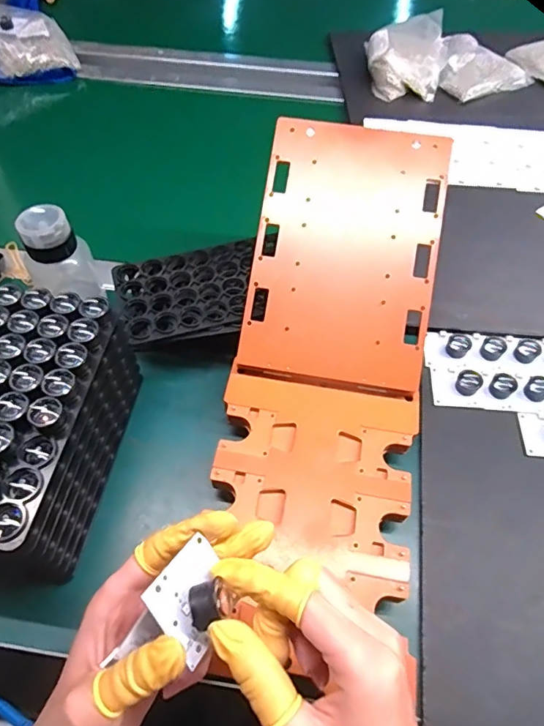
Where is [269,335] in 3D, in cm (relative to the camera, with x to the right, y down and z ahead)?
(-0.2, -2.4, 42.3)

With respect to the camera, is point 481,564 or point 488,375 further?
point 488,375

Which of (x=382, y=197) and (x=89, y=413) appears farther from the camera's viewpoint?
(x=382, y=197)

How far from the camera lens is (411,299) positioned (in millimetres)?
422

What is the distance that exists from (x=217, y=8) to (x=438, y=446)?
1186mm

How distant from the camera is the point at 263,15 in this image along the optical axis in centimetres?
116.0

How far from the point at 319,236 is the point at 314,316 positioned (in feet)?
0.239

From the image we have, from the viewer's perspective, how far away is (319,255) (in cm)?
43.1

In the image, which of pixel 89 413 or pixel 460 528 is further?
pixel 460 528

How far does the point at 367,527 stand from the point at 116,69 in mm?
840

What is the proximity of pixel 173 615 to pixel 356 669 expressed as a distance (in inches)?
3.40

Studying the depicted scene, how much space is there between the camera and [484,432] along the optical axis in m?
0.441

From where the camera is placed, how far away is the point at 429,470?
423 millimetres

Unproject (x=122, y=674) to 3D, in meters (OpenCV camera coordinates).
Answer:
(-0.069, 0.143, 0.212)

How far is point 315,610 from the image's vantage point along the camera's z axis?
20.7 centimetres

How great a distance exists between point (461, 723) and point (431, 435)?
0.713 feet

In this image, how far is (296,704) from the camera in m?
0.198

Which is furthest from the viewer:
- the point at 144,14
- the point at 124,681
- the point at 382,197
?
the point at 144,14

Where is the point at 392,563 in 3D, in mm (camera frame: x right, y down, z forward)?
(88, 147, 344)

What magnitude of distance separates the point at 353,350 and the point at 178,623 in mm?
267

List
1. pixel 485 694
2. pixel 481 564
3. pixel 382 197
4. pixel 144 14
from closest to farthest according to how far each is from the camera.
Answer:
1. pixel 485 694
2. pixel 481 564
3. pixel 382 197
4. pixel 144 14

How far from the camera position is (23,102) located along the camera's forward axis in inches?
31.73

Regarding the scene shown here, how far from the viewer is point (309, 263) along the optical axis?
0.431 meters
